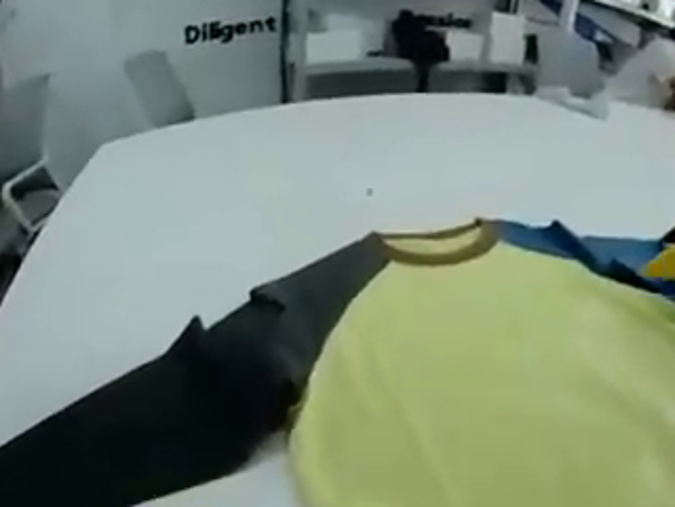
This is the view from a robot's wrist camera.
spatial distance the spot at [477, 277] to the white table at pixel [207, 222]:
31.7 cm
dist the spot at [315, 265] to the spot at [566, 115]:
91.9 cm
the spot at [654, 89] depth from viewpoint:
154.2 cm
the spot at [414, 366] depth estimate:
29.8 cm
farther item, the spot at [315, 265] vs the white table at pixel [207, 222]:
the white table at pixel [207, 222]
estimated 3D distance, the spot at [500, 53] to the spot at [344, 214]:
226.6 cm
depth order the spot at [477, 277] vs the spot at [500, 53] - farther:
the spot at [500, 53]
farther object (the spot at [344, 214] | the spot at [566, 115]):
the spot at [566, 115]
